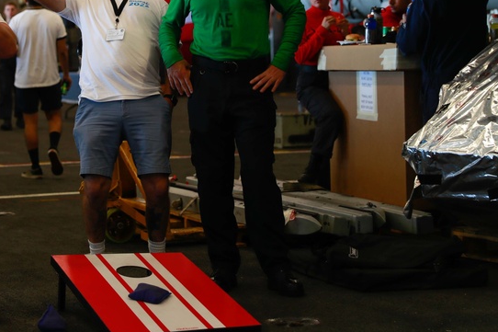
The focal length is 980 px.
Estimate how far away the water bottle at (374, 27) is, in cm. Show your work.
Edges: (372, 10), (374, 44)
Actual size ≈ 25.2 cm
Size in pixels = √((374 - 372)² + (44 - 10)²) = 34 px
Distance = focal length · actual size / size in pixels = 980 · 25.2 / 34 = 726.4 cm
